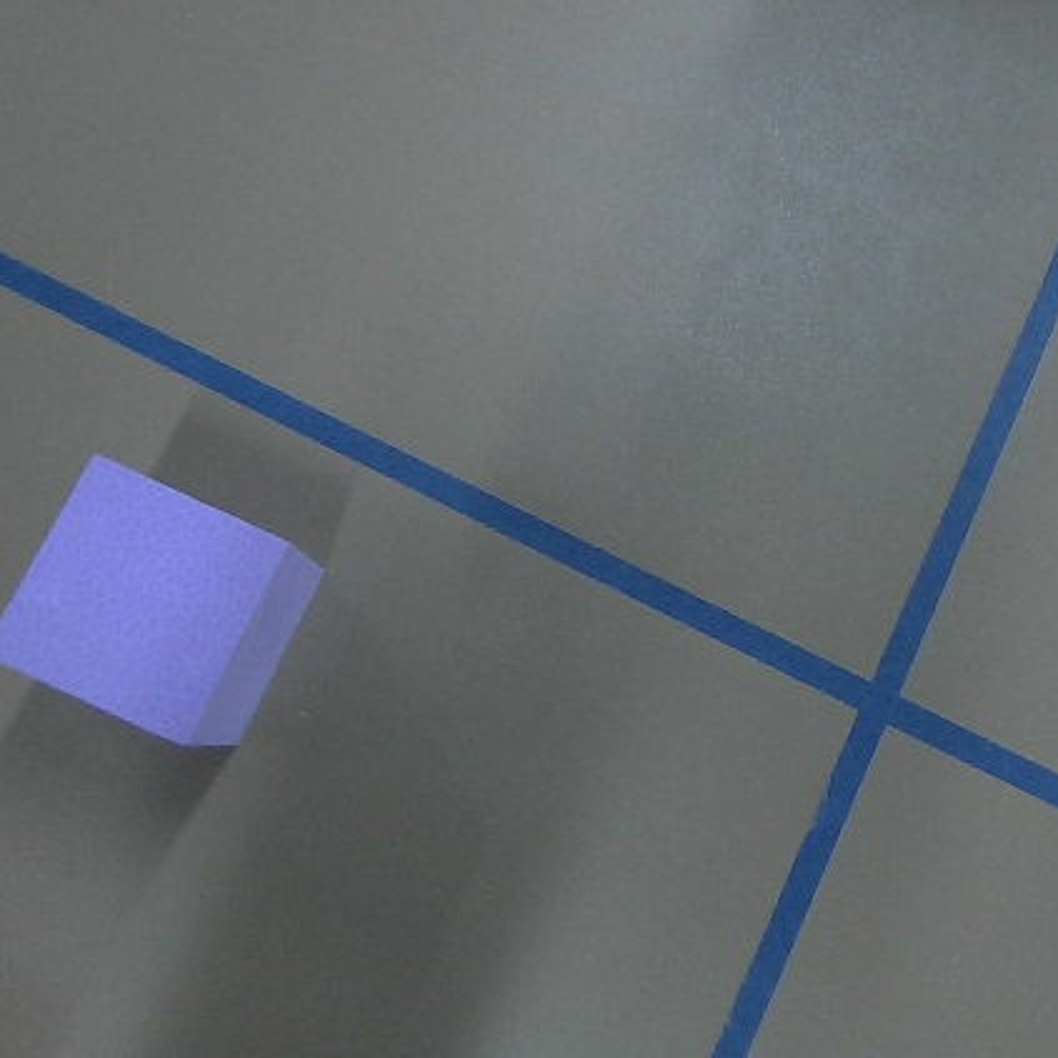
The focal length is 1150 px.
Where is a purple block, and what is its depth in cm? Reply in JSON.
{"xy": [158, 606], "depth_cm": 31.2}
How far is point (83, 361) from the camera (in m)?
0.39
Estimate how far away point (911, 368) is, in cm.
40.6
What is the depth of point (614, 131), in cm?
41.8
